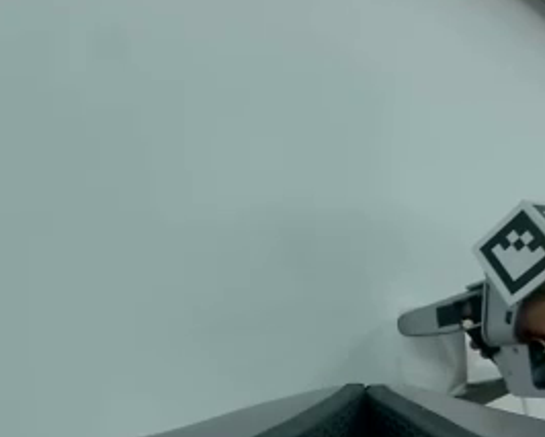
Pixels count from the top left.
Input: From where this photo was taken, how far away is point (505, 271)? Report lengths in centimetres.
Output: 19.3 centimeters
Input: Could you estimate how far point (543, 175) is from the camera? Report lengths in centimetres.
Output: 50.8 centimeters
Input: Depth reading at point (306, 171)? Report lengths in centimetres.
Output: 37.3 centimeters
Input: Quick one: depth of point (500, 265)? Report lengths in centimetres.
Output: 19.7 centimeters
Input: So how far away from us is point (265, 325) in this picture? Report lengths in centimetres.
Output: 30.8 centimeters
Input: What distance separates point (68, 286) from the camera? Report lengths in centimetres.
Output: 28.0 centimeters
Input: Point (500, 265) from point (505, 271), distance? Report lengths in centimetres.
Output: 0.6 centimeters
